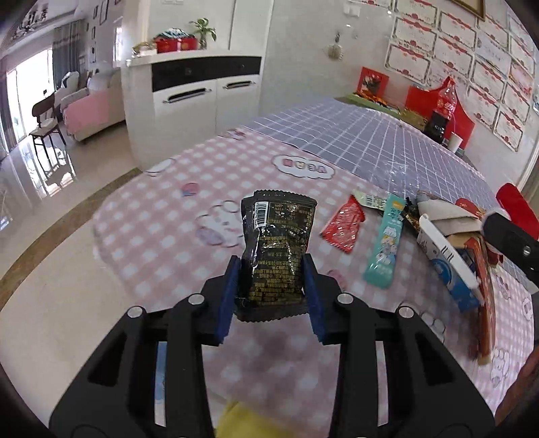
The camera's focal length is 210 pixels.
Operator: Along the viewing direction, how far away is the red wrapper, in cm? Return JSON.
Robot: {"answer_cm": 22.9}
Operator: Would you mind estimating how wide the red wrapper is, in cm? Return JSON.
Robot: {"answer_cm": 3.5}
Operator: Which object lies further away from the lens, the teal sachet or the white cabinet? Return JSON.
Robot: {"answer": "white cabinet"}
Operator: Say which is nearer to the lens: the black snack packet or the pink checked tablecloth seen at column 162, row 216. Return JSON.
Robot: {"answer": "black snack packet"}
Operator: Measure how far the white cabinet seen at column 199, row 101 and the teal sachet seen at column 386, row 244 are from each other. Answer in cm. Return JSON.
Robot: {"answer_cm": 117.3}
